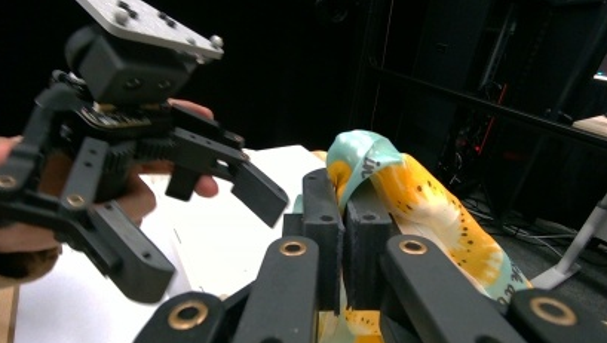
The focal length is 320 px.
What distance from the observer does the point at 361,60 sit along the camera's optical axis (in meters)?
1.430

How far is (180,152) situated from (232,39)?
3.673ft

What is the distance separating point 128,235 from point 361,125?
1.542m

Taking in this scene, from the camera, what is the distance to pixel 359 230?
0.250 feet

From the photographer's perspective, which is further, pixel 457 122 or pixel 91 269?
pixel 457 122

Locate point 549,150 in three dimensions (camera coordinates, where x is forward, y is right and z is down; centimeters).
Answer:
(163.3, 126.7, -10.7)

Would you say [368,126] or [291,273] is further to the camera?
[368,126]

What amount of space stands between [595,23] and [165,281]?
173.4 cm

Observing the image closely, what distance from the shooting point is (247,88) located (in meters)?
1.305

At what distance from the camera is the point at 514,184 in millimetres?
1561

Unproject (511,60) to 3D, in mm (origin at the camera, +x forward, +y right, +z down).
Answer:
(1724, 1127, -604)

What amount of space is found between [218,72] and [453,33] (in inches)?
38.89

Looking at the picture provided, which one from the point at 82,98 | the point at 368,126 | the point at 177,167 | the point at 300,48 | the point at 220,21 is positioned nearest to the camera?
the point at 82,98

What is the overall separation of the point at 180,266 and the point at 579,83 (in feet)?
5.167

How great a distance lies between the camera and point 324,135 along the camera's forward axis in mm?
1639

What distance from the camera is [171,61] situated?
16.9cm

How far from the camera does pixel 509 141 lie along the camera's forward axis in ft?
5.842

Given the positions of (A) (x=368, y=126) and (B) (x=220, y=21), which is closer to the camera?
(B) (x=220, y=21)

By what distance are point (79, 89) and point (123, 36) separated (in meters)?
0.047

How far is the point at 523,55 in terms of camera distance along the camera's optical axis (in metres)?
1.671

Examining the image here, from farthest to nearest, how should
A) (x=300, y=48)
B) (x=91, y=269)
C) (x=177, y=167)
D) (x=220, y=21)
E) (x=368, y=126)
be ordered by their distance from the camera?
1. (x=368, y=126)
2. (x=300, y=48)
3. (x=220, y=21)
4. (x=91, y=269)
5. (x=177, y=167)

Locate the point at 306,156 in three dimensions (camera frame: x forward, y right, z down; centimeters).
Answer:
(71.2, 0.7, -3.3)

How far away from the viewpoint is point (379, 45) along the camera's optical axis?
1435 mm
